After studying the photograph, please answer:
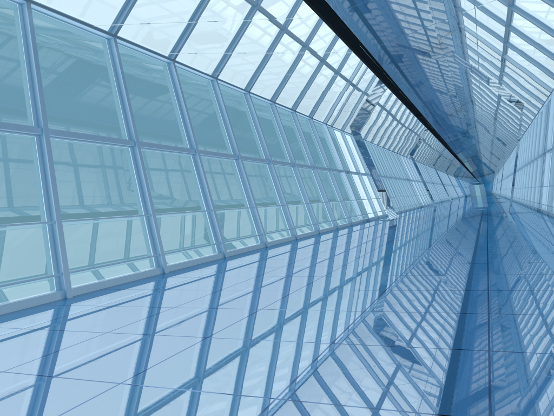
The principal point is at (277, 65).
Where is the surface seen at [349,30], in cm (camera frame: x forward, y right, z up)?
(773, 122, 59)

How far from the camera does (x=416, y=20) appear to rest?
25.4 feet

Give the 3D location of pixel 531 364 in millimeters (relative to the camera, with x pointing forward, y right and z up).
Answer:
(2546, 1415, -1664)

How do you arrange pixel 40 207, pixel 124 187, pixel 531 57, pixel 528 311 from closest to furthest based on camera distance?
1. pixel 528 311
2. pixel 531 57
3. pixel 124 187
4. pixel 40 207

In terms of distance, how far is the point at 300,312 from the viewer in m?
4.17

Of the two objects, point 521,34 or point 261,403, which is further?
point 521,34

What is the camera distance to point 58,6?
772 centimetres

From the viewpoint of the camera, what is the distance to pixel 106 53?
50412 mm

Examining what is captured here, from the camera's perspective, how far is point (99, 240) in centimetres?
4383

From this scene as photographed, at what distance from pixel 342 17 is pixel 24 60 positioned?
54.4 metres

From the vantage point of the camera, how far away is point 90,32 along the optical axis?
8957mm

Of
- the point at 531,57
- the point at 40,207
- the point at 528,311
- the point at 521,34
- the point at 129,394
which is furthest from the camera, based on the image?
the point at 40,207

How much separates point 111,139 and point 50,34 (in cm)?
5066

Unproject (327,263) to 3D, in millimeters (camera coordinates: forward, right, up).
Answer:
(7340, 811, -3176)

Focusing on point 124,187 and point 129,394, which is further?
point 124,187

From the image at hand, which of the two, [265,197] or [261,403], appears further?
[265,197]

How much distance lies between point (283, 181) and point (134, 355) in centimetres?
3110

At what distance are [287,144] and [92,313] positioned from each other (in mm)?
11290

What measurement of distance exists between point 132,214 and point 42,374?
141 ft

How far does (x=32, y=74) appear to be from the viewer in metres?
7.12

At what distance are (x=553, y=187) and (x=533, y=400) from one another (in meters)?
16.2

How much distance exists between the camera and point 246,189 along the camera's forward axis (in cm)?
1171

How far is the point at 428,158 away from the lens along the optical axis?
138ft
